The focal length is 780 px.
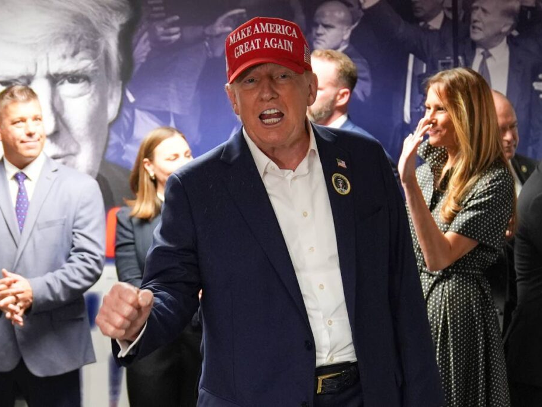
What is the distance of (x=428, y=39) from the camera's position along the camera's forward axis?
4.87m

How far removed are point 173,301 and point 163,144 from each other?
2.33 m

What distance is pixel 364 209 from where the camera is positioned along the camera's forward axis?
2.22 metres

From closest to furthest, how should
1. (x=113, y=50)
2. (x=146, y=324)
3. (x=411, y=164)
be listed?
(x=146, y=324) < (x=411, y=164) < (x=113, y=50)

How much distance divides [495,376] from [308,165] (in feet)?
4.95

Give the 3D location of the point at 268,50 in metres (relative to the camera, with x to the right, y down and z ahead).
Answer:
(-0.01, -0.44, 2.27)

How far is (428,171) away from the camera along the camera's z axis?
11.7 ft

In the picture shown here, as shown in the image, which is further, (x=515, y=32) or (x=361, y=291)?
(x=515, y=32)

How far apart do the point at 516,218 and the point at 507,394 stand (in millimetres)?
761

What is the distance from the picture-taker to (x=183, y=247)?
2140 millimetres

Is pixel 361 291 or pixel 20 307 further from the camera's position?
pixel 20 307

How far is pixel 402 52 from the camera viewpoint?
4863 mm

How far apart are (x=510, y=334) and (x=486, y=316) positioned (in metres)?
0.27

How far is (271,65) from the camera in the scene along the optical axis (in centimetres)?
230

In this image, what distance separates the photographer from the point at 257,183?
2201 millimetres

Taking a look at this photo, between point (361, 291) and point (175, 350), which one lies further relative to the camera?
point (175, 350)

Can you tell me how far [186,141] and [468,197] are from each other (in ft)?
6.65

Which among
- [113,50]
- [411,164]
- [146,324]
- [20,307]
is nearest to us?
[146,324]

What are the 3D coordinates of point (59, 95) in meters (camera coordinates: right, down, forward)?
(-1.26, -0.64, 4.64)

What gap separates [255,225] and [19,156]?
7.94ft

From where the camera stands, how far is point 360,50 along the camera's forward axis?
4.85 m

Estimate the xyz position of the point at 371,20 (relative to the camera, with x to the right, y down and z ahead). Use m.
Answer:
(0.62, -1.13, 4.83)

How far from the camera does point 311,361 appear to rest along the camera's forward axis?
81.8 inches
